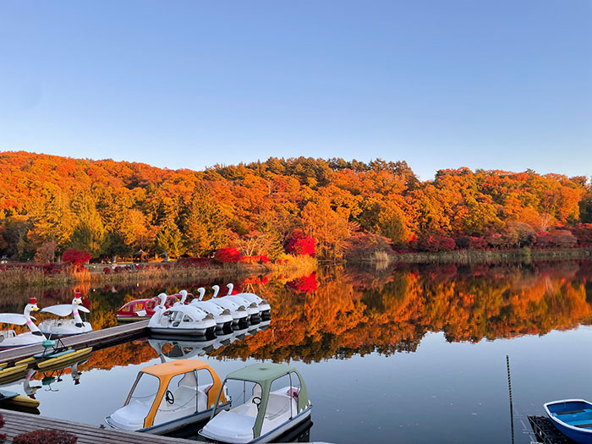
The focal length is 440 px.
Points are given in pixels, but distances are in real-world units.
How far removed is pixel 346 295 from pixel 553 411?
669 inches

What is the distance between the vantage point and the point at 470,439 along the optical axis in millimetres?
6996

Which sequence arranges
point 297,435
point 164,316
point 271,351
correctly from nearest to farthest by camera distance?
1. point 297,435
2. point 271,351
3. point 164,316

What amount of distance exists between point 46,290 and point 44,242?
11.2 meters

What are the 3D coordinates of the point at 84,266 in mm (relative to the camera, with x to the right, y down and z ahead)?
(-15384, 3268, 32438)

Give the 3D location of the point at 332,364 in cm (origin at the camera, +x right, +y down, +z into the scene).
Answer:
(94, 363, 1136)

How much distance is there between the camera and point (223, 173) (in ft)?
234

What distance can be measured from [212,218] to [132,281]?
1068 centimetres

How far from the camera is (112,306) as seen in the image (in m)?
21.1

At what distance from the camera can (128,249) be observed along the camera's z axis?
39.2 metres

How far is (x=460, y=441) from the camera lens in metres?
6.92

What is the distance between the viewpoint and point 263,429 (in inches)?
255

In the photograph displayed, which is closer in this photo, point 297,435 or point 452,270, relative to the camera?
point 297,435

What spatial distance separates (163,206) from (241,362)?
3327cm

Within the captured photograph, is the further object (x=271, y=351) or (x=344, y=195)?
(x=344, y=195)

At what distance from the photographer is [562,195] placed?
210 feet

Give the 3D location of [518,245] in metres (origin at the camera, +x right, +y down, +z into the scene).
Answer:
(28.36, 3.03, 56.84)

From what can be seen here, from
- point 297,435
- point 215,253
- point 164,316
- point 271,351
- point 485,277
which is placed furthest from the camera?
point 215,253

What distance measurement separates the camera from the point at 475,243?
5481 centimetres

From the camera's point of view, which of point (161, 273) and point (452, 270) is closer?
point (161, 273)

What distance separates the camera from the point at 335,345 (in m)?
13.3

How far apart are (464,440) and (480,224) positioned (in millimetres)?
54275

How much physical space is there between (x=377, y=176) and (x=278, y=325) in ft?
185
